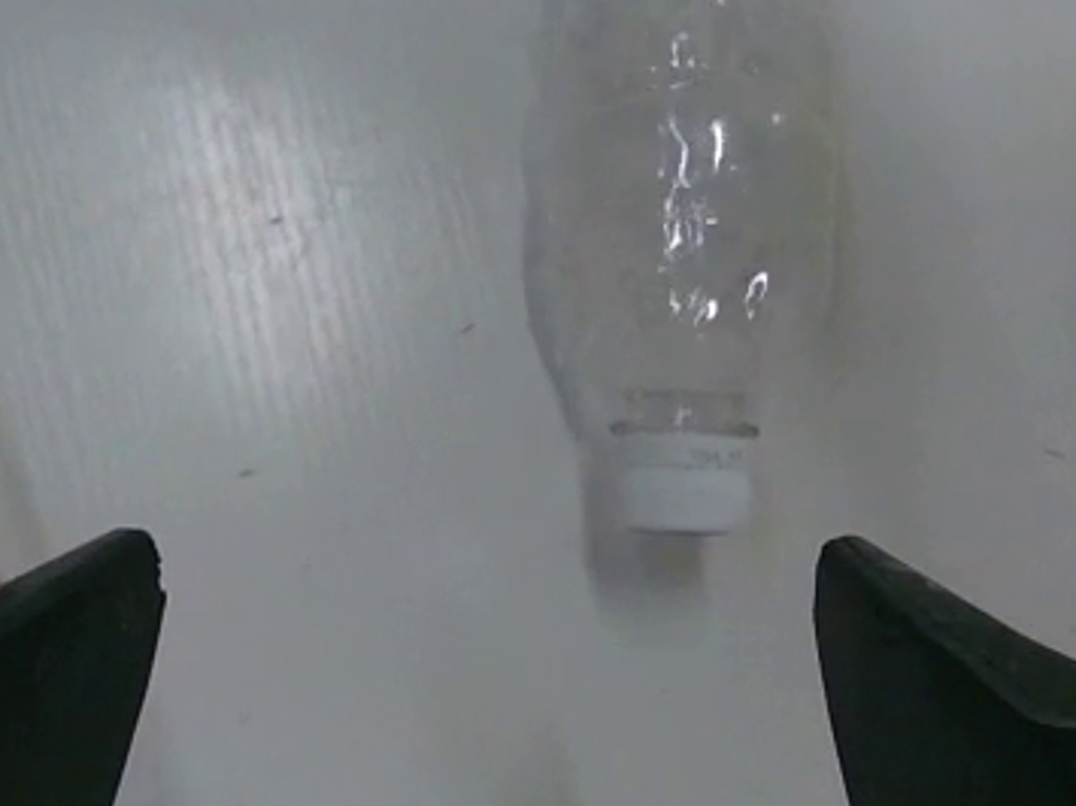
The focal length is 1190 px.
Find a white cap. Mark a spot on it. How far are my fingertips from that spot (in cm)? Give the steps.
Where the fingertips would meet: at (480, 562), depth ~ 14.9 cm
White cap: at (677, 480), depth ~ 26.6 cm
Forward = object depth - fingertip depth = 26.6 - 14.9 = 11.7 cm
Right of the fingertips ~ 3.9 cm
Down from the fingertips ~ -0.3 cm
Distance = sqrt(forward**2 + right**2 + down**2) = sqrt(11.7**2 + 3.9**2 + (-0.3)**2) = 12.3 cm
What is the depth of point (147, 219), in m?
0.274
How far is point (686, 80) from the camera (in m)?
0.309
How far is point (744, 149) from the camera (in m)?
0.310
